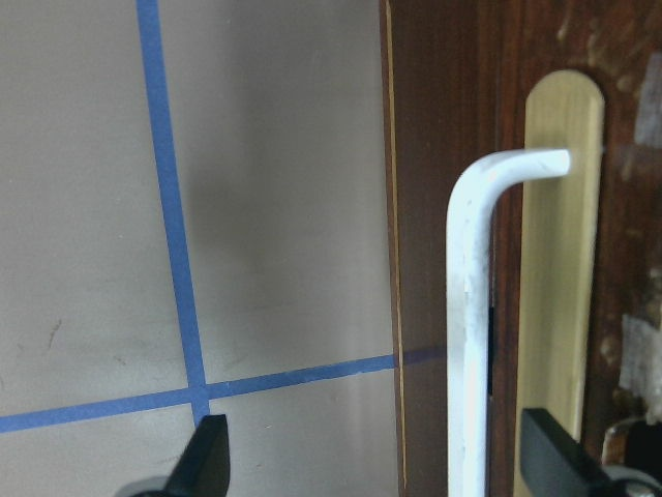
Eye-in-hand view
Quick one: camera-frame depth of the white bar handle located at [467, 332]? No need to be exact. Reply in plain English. Around 14 centimetres.
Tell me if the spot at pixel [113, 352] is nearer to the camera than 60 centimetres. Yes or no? yes
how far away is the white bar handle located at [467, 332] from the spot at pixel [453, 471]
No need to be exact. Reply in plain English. Looks like 5 centimetres.
